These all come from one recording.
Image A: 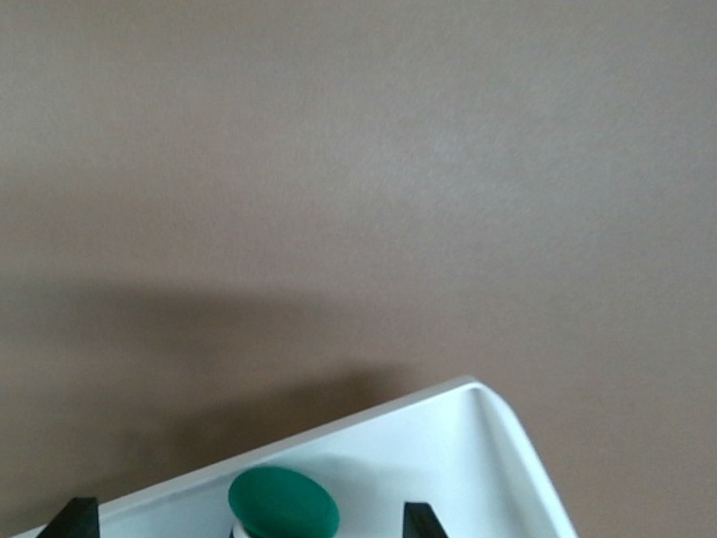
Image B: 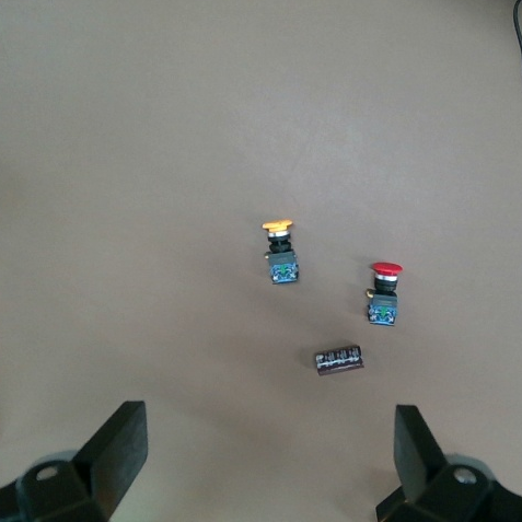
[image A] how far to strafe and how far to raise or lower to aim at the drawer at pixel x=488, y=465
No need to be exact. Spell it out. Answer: Right: three inches / up: zero inches.
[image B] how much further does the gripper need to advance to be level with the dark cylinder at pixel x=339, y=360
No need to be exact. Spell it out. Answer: Fifteen inches.
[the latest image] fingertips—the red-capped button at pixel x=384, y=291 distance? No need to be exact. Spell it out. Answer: Sixteen inches.
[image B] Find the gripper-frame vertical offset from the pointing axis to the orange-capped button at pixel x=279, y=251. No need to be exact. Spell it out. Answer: Up: one inch.
